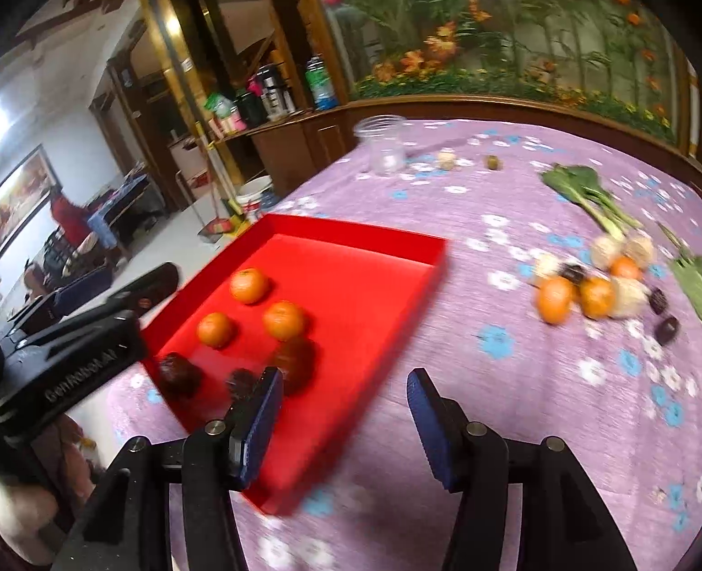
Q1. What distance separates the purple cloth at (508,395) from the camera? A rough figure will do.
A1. Roughly 15 cm.

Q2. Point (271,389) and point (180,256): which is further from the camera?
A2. Point (180,256).

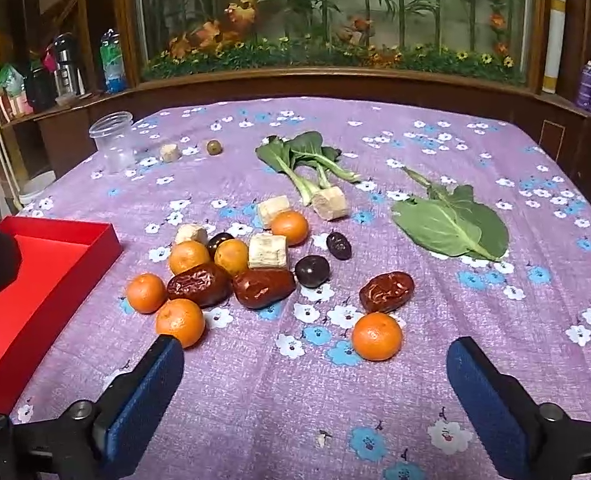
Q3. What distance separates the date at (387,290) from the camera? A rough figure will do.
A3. Roughly 24 cm.

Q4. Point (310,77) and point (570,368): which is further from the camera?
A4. Point (310,77).

